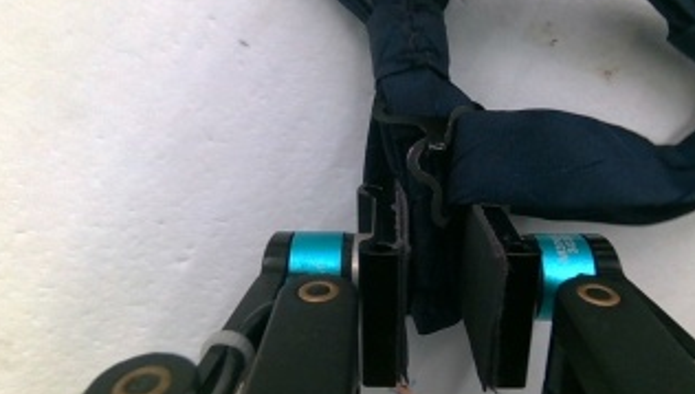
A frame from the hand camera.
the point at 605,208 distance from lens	9 cm
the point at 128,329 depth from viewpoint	12 cm
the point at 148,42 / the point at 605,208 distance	11 cm
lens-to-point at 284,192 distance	12 cm
